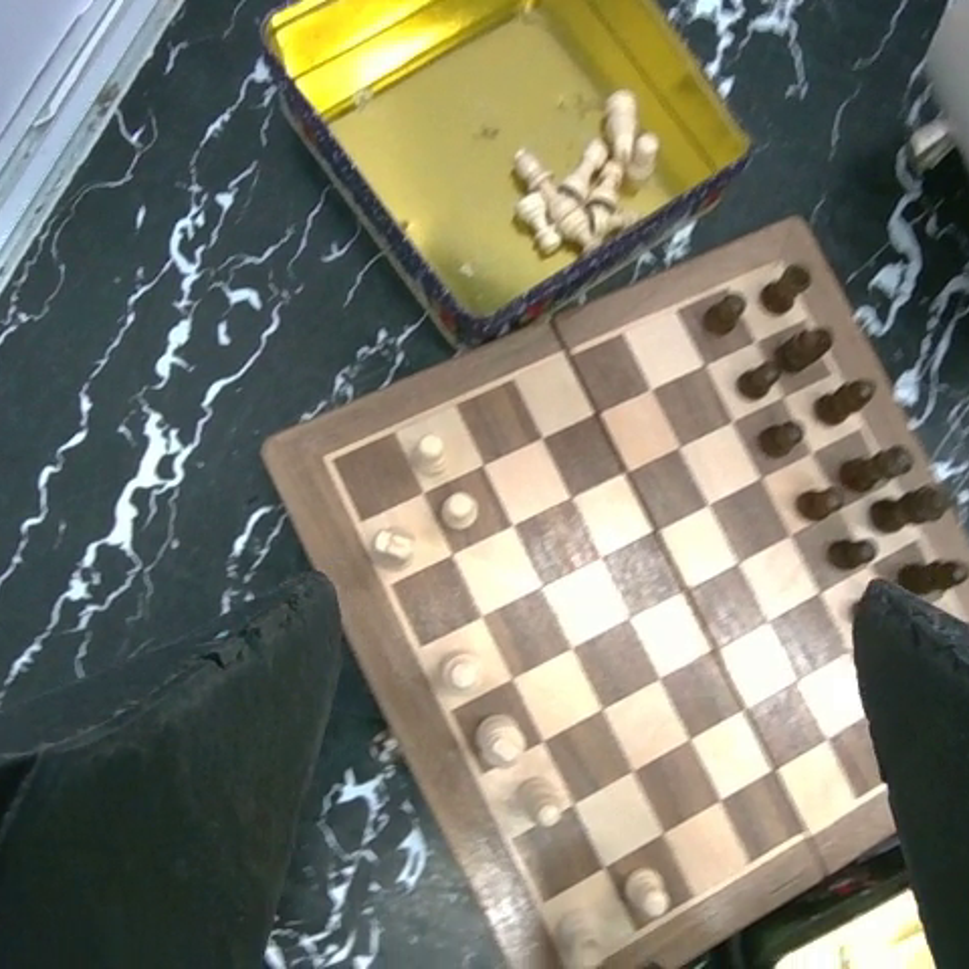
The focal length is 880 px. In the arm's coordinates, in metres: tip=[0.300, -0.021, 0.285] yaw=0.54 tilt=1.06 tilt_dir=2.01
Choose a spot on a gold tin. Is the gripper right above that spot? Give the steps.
Gold tin: at (497, 142)
Where the gripper would land: (502, 626)
Offset right in the image ~ -0.007 m
Offset up in the image ~ 0.245 m
Image right, in the arm's axes = (cos(yaw), sin(yaw)) = (cos(0.54), sin(0.54)) = (0.858, 0.514)
Image up, in the arm's axes = (-sin(yaw), cos(yaw)) = (-0.514, 0.858)
Move = offset right * image right + offset up * image up = -0.007 * (0.858, 0.514) + 0.245 * (-0.514, 0.858) = (-0.132, 0.207) m
Target = tip + move = (0.300, -0.021) + (-0.132, 0.207) = (0.168, 0.186) m
Length of the move = sqrt((-0.132)**2 + 0.207**2) = 0.246 m
Lined up (within 0.02 m)? 0.246 >= 0.02, so no
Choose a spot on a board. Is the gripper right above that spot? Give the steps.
Board: at (638, 586)
Where the gripper would land: (502, 626)
Offset right in the image ~ 0.062 m
Offset up in the image ~ 0.019 m
Image right, in the arm's axes = (cos(yaw), sin(yaw)) = (cos(0.54), sin(0.54)) = (0.858, 0.514)
Image up, in the arm's axes = (-sin(yaw), cos(yaw)) = (-0.514, 0.858)
Move = offset right * image right + offset up * image up = 0.062 * (0.858, 0.514) + 0.019 * (-0.514, 0.858) = (0.043, 0.048) m
Target = tip + move = (0.300, -0.021) + (0.043, 0.048) = (0.343, 0.027) m
Length of the move = sqrt(0.043**2 + 0.048**2) = 0.064 m
Lined up (within 0.02 m)? 0.064 >= 0.02, so no
